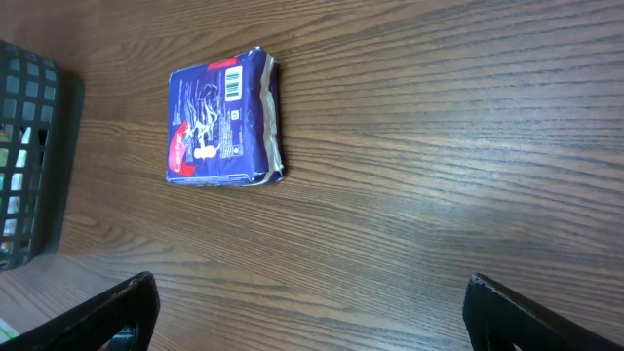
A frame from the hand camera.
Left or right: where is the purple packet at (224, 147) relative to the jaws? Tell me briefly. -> The purple packet is positioned to the gripper's left.
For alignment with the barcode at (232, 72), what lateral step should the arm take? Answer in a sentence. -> Lining my fingers up with the barcode at (232, 72) takes a sideways move of 75 millimeters left.
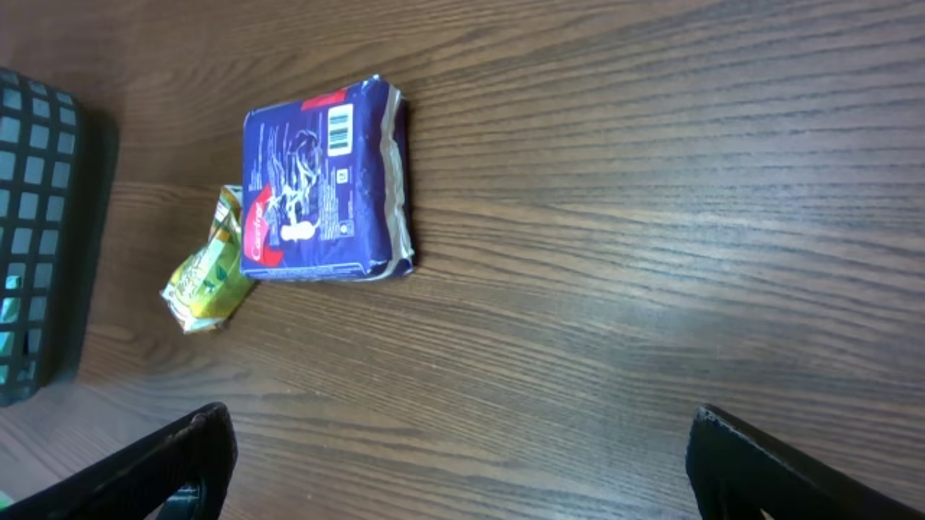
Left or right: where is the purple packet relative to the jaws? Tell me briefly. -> The purple packet is positioned to the gripper's left.
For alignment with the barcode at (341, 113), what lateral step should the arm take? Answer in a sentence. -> Lining my fingers up with the barcode at (341, 113) takes a sideways move of 77 millimeters left.
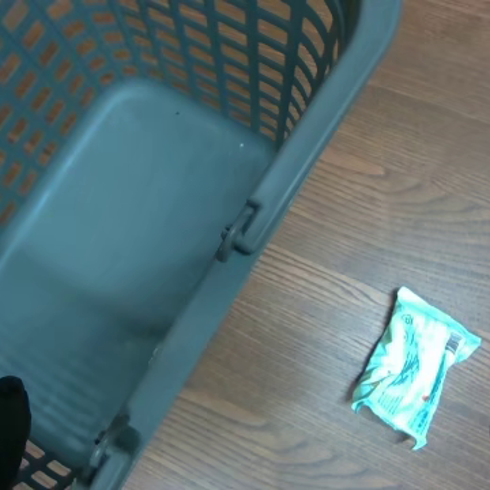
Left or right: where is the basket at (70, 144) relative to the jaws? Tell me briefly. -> The basket is positioned to the gripper's left.
